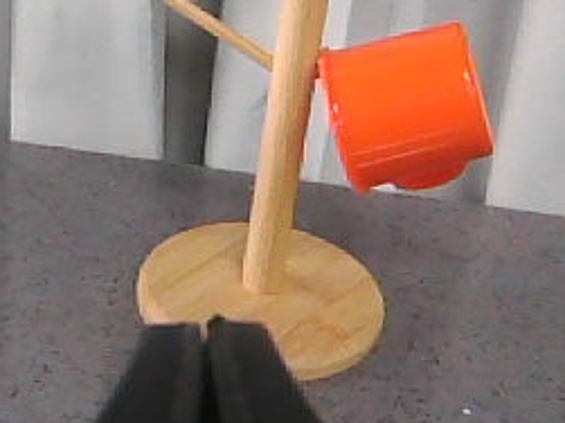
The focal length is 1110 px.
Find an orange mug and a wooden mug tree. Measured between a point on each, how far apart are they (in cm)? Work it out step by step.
Orange mug: pixel (404, 95), depth ≈ 50.1 cm
Wooden mug tree: pixel (259, 268), depth ≈ 57.4 cm
Offset across the image ≈ 10.6 cm
Depth offset = 57.4 − 50.1 = 7.3 cm
Total distance = √(offset across the image² + depth offset²) = √(10.6² + 7.3²) = 12.9 cm
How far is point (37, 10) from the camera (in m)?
0.694
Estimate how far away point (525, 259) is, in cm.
65.6
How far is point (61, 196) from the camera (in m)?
0.670
